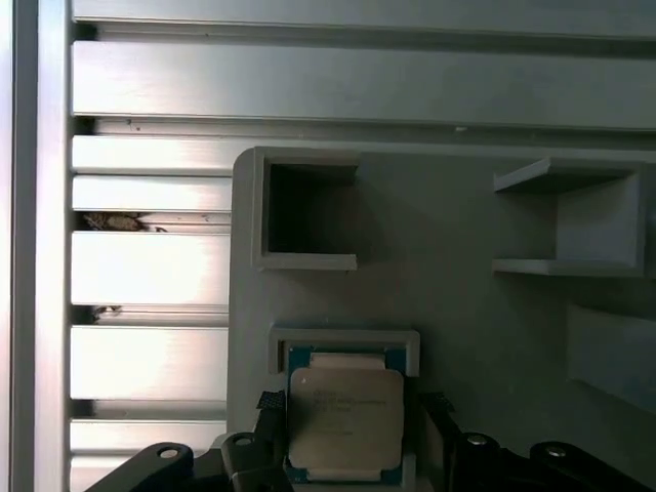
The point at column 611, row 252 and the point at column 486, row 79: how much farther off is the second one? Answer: Something like 3.6cm.
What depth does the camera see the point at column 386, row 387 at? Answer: Approximately 15.1cm.
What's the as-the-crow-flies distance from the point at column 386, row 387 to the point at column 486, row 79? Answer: Around 13.5cm, point to point.
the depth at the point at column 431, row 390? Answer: Roughly 16.7cm.
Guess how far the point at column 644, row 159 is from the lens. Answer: 17.5cm or so.
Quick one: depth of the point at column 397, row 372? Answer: Close to 15.2cm.
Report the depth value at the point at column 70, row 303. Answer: Roughly 17.0cm.
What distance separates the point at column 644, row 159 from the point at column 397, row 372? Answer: ~14.3cm
